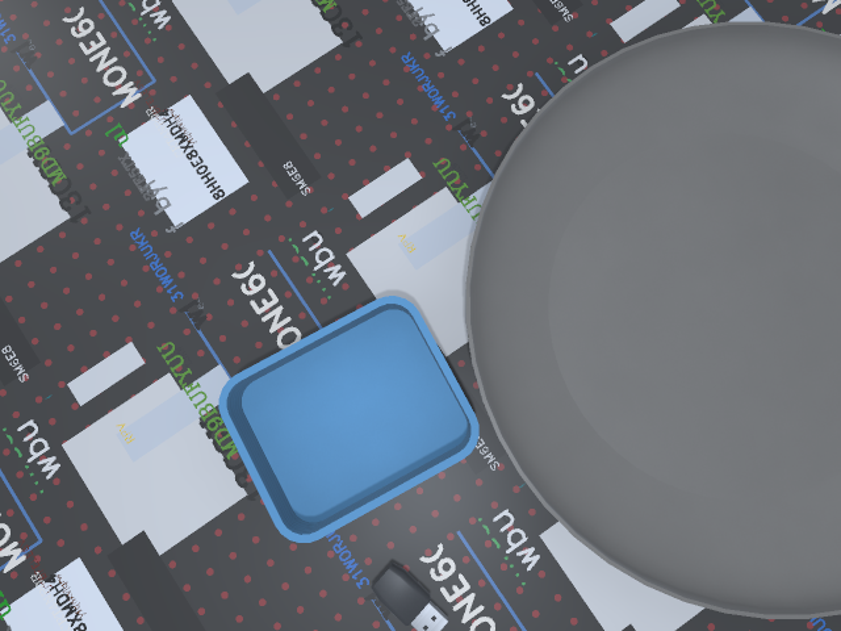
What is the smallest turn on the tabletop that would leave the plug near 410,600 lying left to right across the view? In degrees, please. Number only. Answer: 42
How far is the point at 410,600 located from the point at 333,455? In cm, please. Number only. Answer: 7
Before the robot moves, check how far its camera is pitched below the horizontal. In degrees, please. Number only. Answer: 84
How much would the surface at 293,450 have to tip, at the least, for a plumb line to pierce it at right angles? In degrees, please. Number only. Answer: 0
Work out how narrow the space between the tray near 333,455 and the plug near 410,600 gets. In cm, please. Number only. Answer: 3
